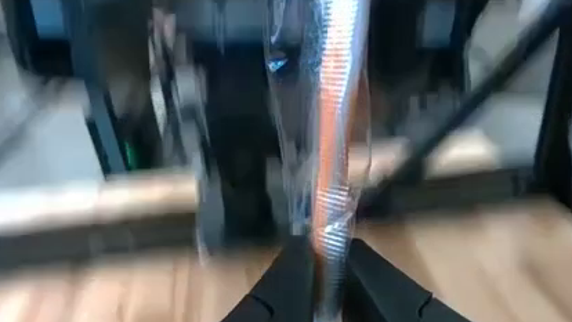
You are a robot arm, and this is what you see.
Ranking the spot at (x=98, y=107) and the spot at (x=364, y=219) by depth, the farther comes out as the spot at (x=98, y=107).
Of the spot at (x=459, y=205) and the spot at (x=107, y=195), the camera is closer to the spot at (x=459, y=205).
The range from the camera to the spot at (x=21, y=170) is 2766mm.
